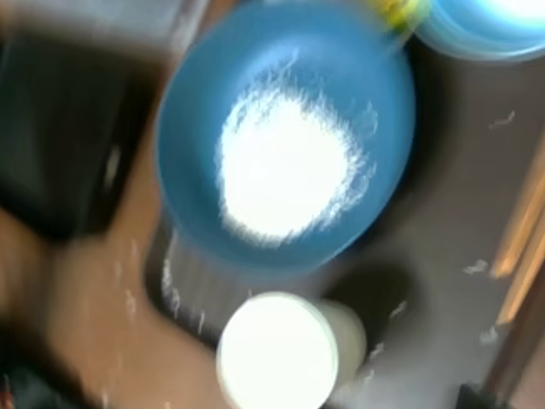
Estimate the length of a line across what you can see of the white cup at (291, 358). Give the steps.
True span ≈ 7.4 cm
Endpoints: (244, 306), (327, 397)
Apparent span = √((327 - 244)² + (397 - 306)²) = 123 px
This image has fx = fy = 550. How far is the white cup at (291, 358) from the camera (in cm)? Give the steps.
Depth = focal length × true span / apparent span = 550 × 7.4 / 123 = 33.1 cm
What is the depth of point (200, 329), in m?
0.462
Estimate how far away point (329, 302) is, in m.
0.400
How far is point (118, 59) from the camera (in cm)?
52.9
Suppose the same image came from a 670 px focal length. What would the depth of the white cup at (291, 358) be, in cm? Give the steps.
Depth = focal length × true span / apparent span = 670 × 7.4 / 123 = 40.3 cm
